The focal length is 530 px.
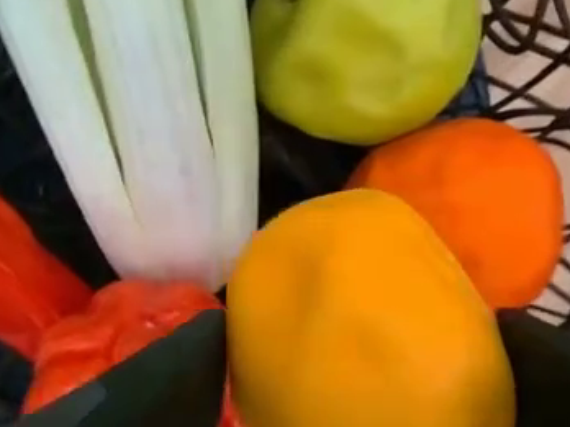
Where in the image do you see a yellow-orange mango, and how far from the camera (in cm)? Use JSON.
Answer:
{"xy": [387, 401], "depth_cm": 8.2}

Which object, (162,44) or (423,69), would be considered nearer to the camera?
(162,44)

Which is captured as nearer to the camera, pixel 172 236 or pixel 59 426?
pixel 59 426

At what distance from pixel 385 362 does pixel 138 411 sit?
0.126 ft

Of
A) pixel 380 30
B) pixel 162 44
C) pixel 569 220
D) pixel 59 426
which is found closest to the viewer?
pixel 59 426

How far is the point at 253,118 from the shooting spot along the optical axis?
162 millimetres

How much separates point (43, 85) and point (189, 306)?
0.239 feet

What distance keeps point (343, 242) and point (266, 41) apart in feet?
0.303

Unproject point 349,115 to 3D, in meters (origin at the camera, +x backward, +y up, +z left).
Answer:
(-0.161, 0.029, -0.020)

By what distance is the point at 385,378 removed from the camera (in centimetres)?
8.3

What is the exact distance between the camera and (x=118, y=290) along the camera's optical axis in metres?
0.166

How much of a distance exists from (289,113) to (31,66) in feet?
0.238

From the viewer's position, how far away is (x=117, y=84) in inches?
5.20

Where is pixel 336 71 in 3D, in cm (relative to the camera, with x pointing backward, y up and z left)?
(-15.3, 4.0, -1.5)

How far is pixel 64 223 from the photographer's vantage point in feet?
0.707

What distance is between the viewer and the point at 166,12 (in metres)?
0.121

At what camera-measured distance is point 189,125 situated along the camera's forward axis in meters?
0.143

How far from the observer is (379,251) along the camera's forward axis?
9.3 centimetres
